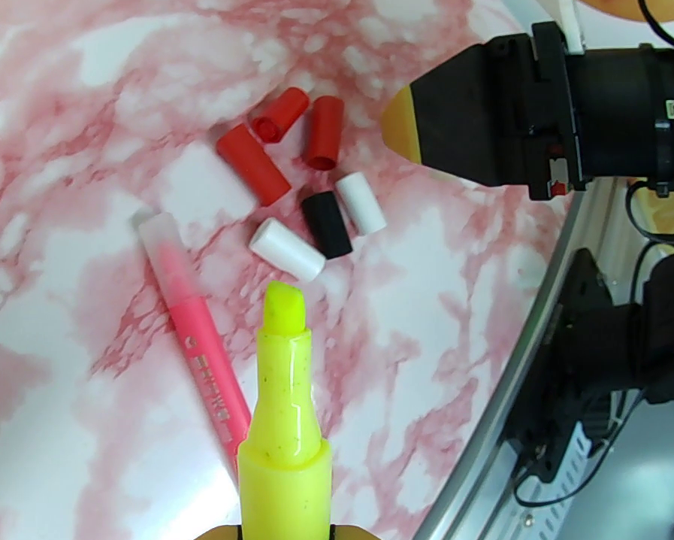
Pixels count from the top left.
Prompt: Identify the one closer to the camera: the pink pen at (199, 343) or the point at (292, 108). Return JSON.
Response: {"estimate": "pink pen at (199, 343)"}

Prompt: How much further from the lens than the point at (173, 515) is the point at (629, 369) (inches)? Return JSON.
Response: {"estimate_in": 4.7}

Prompt: Give me the depth of the point at (526, 341). Measure in inches. Return JSON.
Response: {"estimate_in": 13.1}

